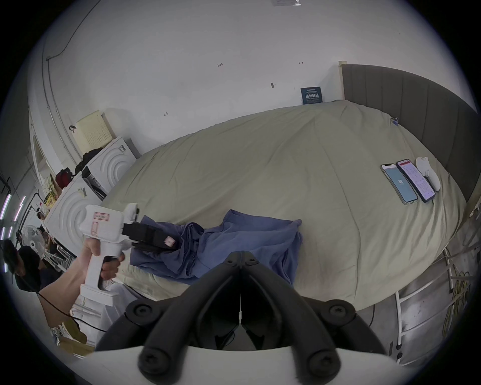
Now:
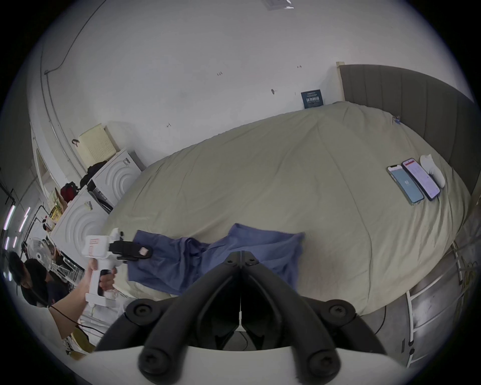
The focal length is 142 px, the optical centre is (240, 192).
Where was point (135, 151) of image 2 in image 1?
[131, 139]
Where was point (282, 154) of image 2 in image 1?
[275, 145]
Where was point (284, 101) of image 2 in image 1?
[283, 96]
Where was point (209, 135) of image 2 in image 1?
[206, 126]
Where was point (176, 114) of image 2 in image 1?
[174, 103]
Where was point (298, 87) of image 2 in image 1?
[298, 83]
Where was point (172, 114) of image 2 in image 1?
[170, 103]
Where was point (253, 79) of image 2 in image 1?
[253, 72]
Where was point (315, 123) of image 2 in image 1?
[311, 118]
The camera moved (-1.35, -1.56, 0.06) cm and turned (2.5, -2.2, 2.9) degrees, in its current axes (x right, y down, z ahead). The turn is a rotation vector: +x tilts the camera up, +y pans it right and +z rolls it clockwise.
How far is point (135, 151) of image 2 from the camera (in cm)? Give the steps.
Match in image 1: (131, 139)
Lens distortion: too large to triangulate
Depth ≈ 135.9 cm
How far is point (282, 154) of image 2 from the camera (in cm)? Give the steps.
Match in image 1: (275, 145)
Lens distortion: small
Without the rotation = (275, 145) rotated by (-2.5, 2.2, -2.9) degrees = (278, 150)
Shift in x = 278 − 282 = -4 px, too small to triangulate
Depth ≈ 49.7 cm
